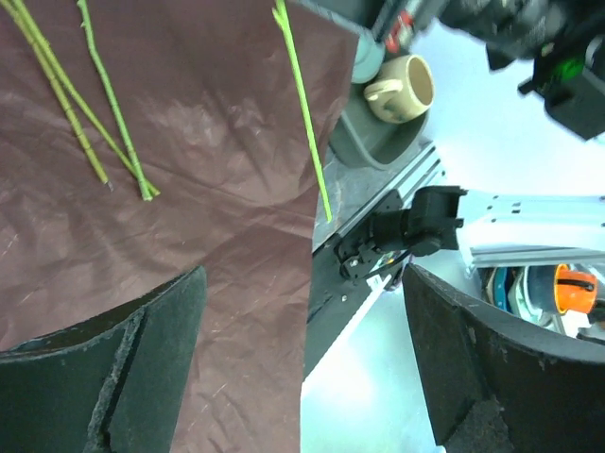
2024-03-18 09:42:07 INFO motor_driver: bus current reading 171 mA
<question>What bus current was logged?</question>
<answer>171 mA</answer>
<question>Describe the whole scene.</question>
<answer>Several thin green stems lie on or hang over a crinkled brown sheet, with dark gripper fingers at the bottom of the view. To the right are black and white robot parts, a grey bin holding a beige mug, and another container with an orange item in it. The background on the right is pale and bright.</answer>
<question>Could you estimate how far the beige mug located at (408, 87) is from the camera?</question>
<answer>55.7 centimetres</answer>
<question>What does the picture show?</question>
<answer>A view from a gripper camera shows long green stems on brown wrapping material, with robot arm parts and a bin of mugs beside it.</answer>
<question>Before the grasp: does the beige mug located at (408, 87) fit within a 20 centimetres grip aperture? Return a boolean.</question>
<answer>true</answer>
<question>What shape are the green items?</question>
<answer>Long, thin and stick-like</answer>
